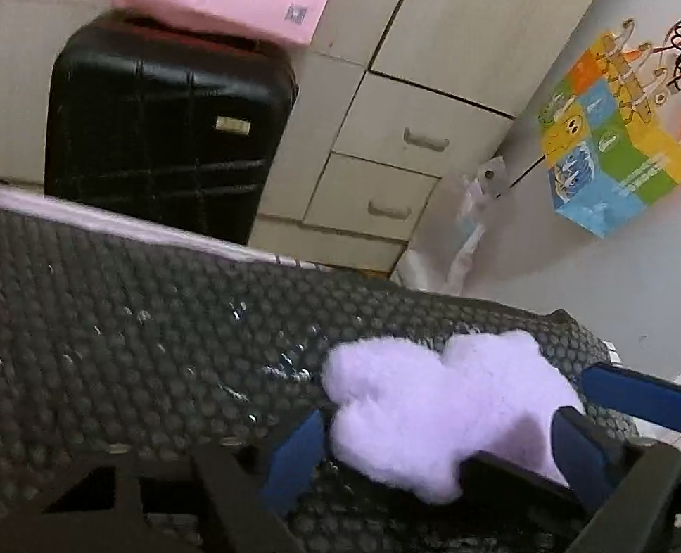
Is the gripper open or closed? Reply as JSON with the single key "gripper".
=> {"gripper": "open"}
What distance separates the lilac plush toy at column 433, row 415 from the camera? Reply in plain English.
=> Estimated at 16.1 cm.
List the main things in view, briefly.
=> Soft lilac toy, dark bubbly surface, black suitcase, pale drawers, colourful bag, pink item, gripper
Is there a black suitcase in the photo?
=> Yes, there is.
